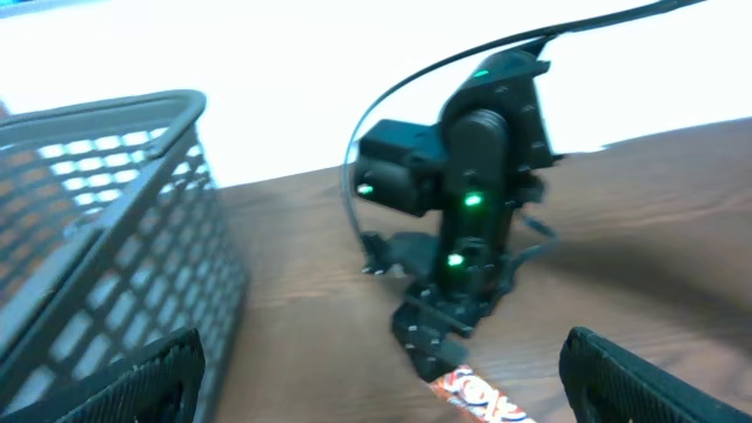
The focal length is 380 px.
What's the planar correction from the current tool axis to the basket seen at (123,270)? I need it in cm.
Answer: left by 18.0 centimetres, down by 8.3 centimetres
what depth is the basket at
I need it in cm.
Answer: 26.7 centimetres
